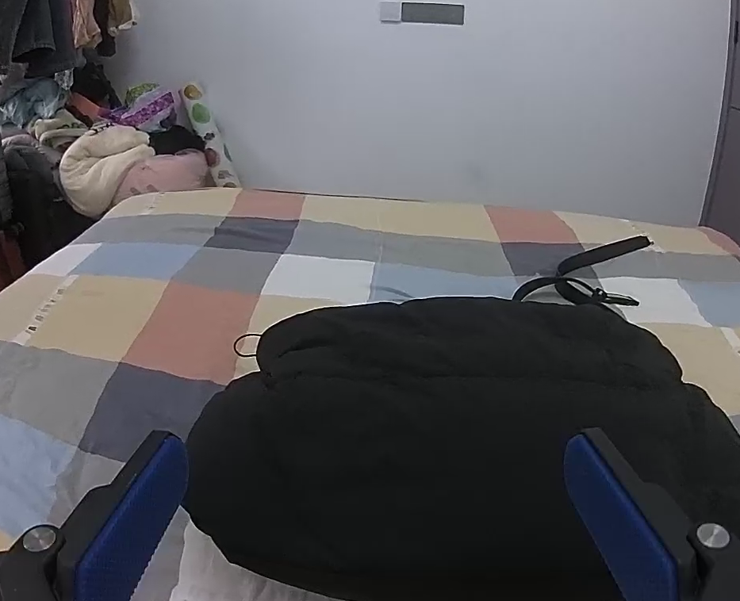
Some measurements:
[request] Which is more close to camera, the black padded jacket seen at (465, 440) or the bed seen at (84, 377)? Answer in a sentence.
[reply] The nearer one is the black padded jacket.
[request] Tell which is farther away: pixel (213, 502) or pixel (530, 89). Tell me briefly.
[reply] Farther: pixel (530, 89)
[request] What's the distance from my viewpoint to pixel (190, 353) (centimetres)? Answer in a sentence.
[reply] I'd say 67 cm.
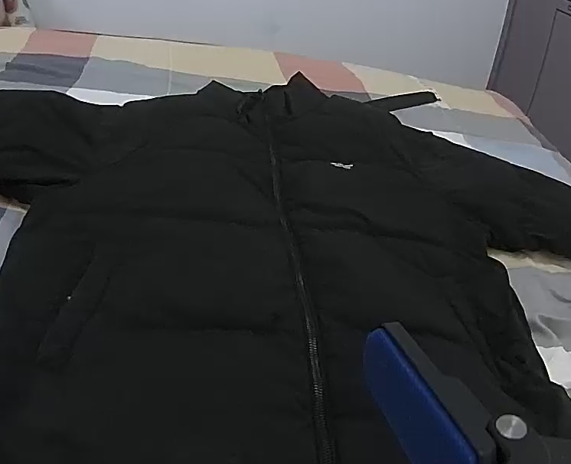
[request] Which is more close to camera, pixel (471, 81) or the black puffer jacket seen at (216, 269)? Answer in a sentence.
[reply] The nearer one is the black puffer jacket seen at (216, 269).
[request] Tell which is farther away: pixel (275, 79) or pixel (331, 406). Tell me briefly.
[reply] Farther: pixel (275, 79)
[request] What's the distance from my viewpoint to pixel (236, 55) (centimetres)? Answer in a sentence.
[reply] I'd say 111 cm.
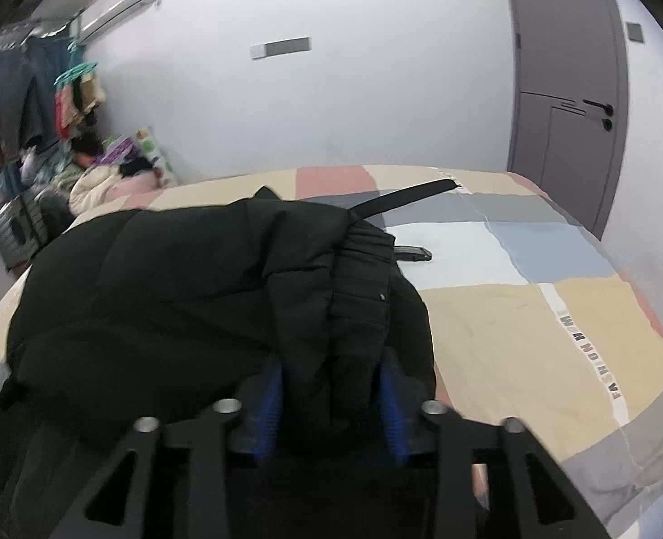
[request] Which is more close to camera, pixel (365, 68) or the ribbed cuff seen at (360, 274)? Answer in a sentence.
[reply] The nearer one is the ribbed cuff seen at (360, 274).
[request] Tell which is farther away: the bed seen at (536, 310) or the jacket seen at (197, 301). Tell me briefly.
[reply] Farther: the bed
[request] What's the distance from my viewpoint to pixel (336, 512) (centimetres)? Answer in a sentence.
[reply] I'd say 12 cm.
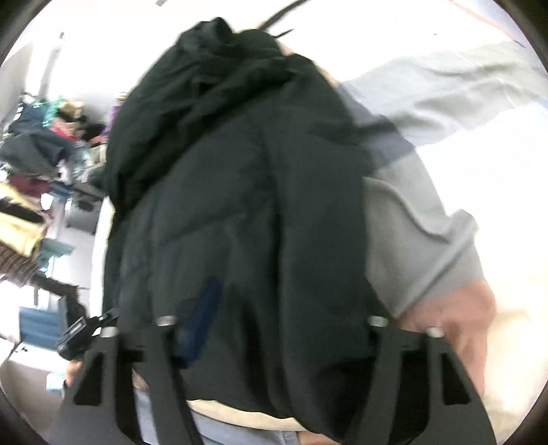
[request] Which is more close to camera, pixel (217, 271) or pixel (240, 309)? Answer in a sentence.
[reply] The nearer one is pixel (240, 309).
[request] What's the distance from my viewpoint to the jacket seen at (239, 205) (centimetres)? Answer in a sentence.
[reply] I'd say 17 cm.
